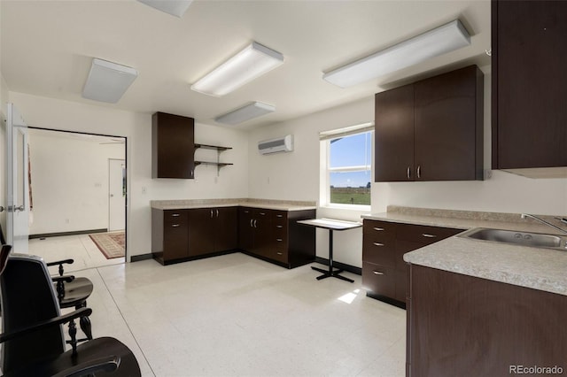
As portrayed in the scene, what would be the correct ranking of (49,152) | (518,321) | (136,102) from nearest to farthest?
(518,321) → (136,102) → (49,152)

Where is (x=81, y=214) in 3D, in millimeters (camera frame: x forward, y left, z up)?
(6836, 5081, -656)

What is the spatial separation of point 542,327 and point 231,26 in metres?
2.42

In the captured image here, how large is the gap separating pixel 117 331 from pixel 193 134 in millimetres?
3290

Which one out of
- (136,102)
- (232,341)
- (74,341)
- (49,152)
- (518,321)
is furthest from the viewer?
(49,152)

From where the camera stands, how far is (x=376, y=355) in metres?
2.05

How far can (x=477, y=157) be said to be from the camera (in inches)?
104

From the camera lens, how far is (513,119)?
3.82 ft

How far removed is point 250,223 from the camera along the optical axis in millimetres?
4875

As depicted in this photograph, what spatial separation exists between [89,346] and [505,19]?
2.55 metres

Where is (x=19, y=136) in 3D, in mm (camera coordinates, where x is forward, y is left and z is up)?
(2943, 2848, 560)

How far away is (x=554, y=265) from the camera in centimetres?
110

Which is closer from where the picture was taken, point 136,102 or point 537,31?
point 537,31

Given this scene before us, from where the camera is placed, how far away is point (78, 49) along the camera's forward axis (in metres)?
2.41

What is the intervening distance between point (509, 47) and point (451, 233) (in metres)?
1.70

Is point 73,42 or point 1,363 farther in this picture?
point 73,42

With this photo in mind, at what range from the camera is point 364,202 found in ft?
13.1

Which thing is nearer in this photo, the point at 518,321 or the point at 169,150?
the point at 518,321

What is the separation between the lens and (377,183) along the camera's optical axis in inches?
145

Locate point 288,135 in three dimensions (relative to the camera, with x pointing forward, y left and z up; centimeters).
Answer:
(486, -9, 94)

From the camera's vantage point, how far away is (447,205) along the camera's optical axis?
3.05m

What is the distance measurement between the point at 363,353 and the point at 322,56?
8.30ft

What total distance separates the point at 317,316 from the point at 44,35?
339 centimetres
